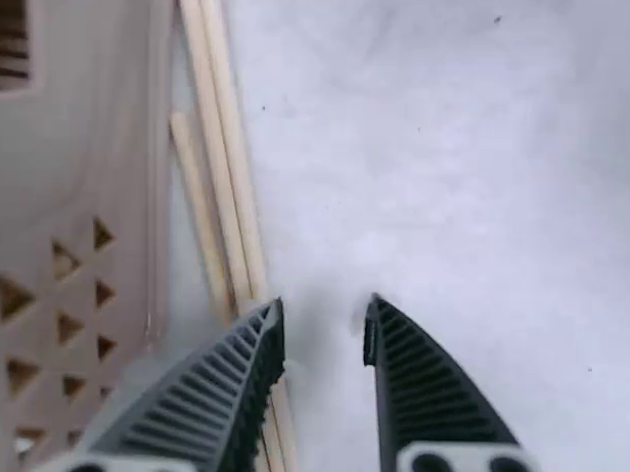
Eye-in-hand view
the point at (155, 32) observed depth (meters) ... 0.134
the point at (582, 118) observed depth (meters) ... 0.136
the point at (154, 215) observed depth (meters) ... 0.152
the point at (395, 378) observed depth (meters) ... 0.099
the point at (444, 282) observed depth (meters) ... 0.155
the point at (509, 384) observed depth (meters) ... 0.164
